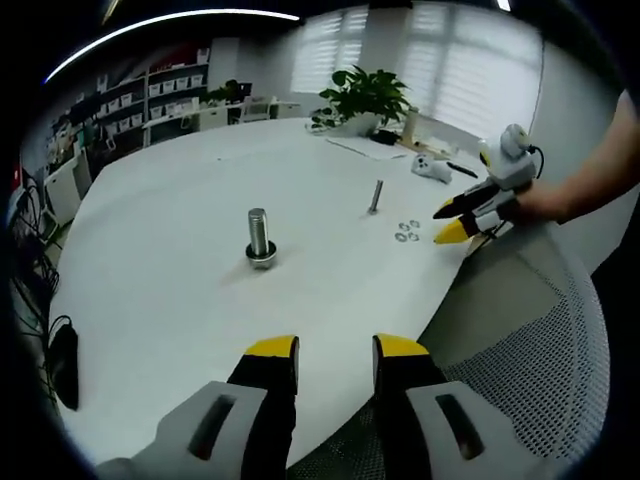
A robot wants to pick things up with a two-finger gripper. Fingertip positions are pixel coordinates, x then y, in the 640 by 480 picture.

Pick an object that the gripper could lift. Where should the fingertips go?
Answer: [[241, 240], [277, 235]]

